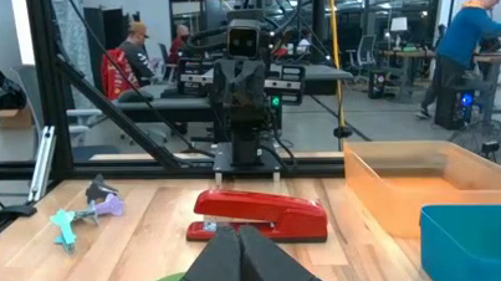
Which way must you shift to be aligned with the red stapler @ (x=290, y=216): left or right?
right

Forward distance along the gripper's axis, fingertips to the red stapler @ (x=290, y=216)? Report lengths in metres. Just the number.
0.368

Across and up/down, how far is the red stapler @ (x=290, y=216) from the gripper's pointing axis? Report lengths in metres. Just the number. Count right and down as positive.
[0.104, 0.174]

